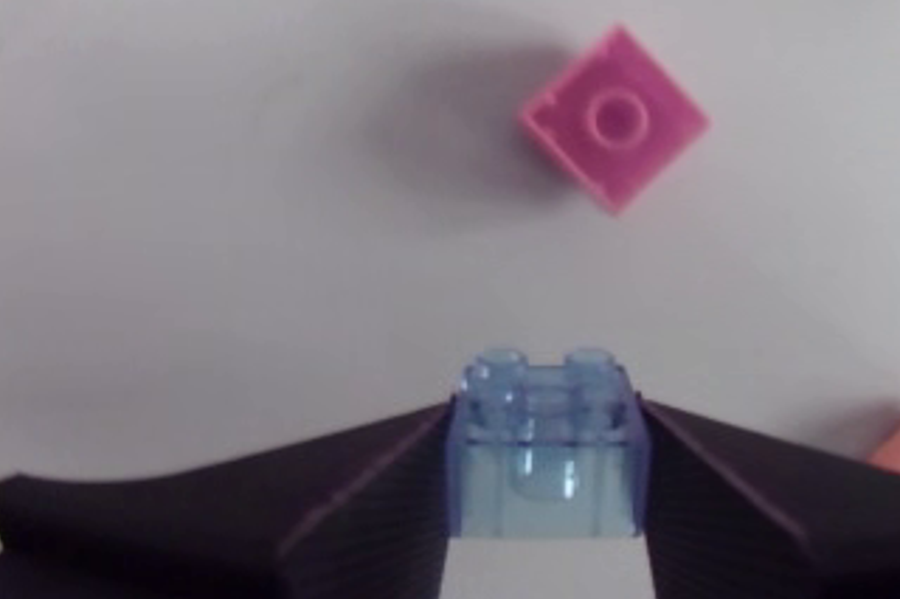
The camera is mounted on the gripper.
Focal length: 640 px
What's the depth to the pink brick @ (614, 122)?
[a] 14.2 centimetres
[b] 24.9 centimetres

[a]

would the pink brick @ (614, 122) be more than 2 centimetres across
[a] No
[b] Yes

[b]

